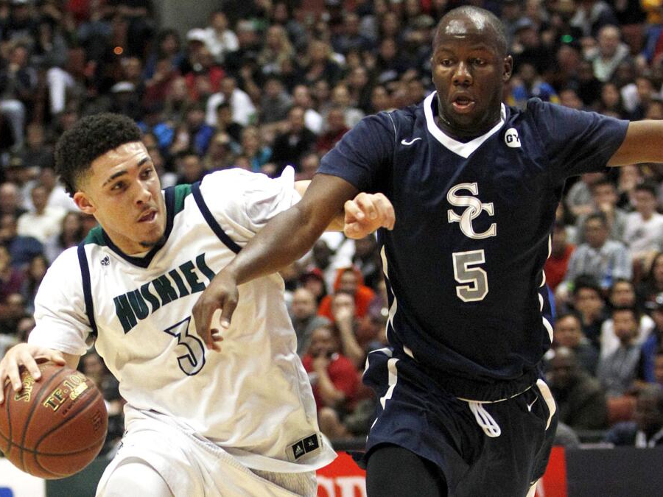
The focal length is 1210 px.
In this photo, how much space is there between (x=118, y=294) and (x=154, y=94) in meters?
11.7

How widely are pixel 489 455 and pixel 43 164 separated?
11.8 meters

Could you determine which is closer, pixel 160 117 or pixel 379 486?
pixel 379 486

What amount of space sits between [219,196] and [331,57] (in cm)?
1077

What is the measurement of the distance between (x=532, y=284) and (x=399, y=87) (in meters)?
9.41

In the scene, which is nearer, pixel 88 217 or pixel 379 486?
pixel 379 486

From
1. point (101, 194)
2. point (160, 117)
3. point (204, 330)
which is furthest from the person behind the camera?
point (160, 117)

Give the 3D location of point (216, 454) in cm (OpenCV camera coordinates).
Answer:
(-42, 76, 447)

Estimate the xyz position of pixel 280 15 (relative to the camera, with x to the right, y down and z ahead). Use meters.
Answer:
(-0.71, -3.22, 16.73)

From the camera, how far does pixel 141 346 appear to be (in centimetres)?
453

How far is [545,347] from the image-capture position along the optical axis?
435cm

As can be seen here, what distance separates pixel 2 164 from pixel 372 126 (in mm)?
12240

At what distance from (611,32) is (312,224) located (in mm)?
10324

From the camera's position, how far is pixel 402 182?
13.6ft

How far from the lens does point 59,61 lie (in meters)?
17.1

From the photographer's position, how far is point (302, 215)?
398 centimetres

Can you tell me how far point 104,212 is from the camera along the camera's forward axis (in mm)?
4537

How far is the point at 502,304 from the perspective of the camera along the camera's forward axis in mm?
4160

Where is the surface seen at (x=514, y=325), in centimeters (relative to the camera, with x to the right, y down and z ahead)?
(63, 26, 420)

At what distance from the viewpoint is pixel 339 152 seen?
411cm

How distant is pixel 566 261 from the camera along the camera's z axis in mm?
10745

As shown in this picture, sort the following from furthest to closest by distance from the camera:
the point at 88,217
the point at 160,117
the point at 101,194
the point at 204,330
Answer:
the point at 160,117, the point at 88,217, the point at 101,194, the point at 204,330

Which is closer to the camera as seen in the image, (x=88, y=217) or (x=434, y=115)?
(x=434, y=115)
